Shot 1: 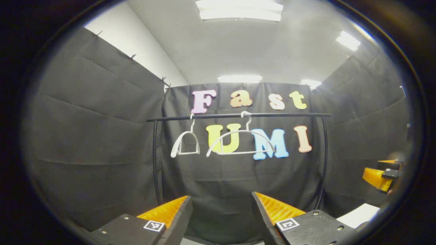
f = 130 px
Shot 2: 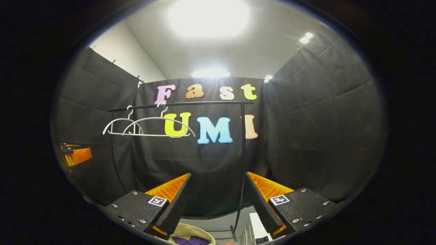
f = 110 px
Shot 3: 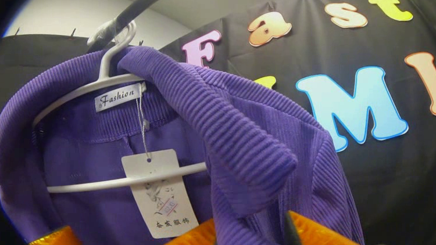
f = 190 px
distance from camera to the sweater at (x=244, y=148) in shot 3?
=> 0.08 meters
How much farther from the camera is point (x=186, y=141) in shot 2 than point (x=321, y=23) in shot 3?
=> 0.35 meters
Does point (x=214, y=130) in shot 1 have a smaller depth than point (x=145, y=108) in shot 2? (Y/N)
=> N
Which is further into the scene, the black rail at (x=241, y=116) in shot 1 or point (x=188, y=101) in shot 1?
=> Point (x=188, y=101) in shot 1
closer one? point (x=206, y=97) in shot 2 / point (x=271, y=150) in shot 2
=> Point (x=271, y=150) in shot 2
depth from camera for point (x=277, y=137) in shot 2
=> 0.89 meters
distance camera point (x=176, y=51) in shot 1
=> 2.14 meters
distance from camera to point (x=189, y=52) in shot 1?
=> 2.21 meters
